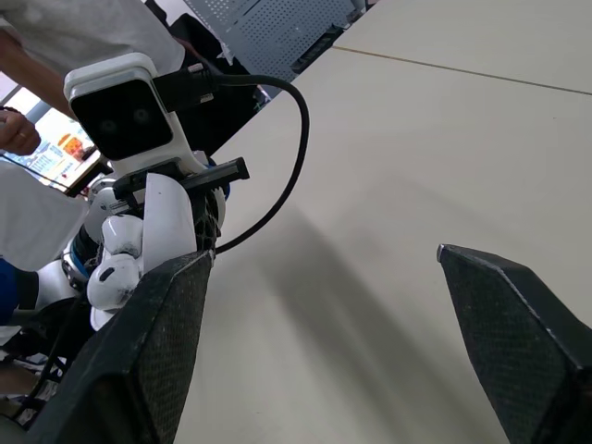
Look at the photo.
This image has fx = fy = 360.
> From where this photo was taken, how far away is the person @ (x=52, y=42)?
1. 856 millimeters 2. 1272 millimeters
1. 856 millimeters
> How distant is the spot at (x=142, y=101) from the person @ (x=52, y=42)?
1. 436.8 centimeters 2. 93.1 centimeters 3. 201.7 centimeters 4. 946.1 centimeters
2. 93.1 centimeters
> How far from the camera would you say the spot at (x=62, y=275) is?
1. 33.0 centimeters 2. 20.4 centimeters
1. 33.0 centimeters
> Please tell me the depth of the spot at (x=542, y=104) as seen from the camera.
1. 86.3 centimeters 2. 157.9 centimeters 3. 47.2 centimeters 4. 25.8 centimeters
4. 25.8 centimeters
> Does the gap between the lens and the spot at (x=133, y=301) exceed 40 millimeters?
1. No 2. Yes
2. Yes
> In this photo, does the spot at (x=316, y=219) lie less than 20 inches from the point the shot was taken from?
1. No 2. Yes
2. Yes
